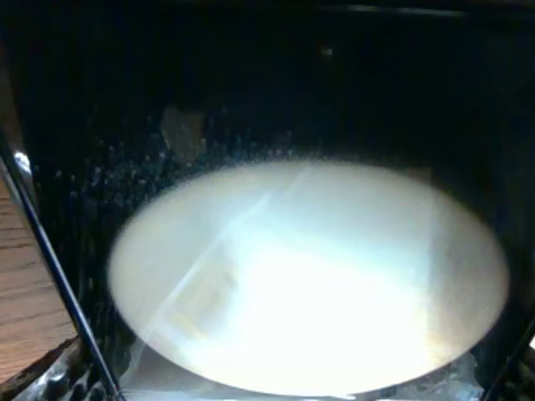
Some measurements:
Move the end effector until it points at the phone — how far in each direction, sideways and vertical?
Answer: 1.7cm to the right and 5.6cm up.
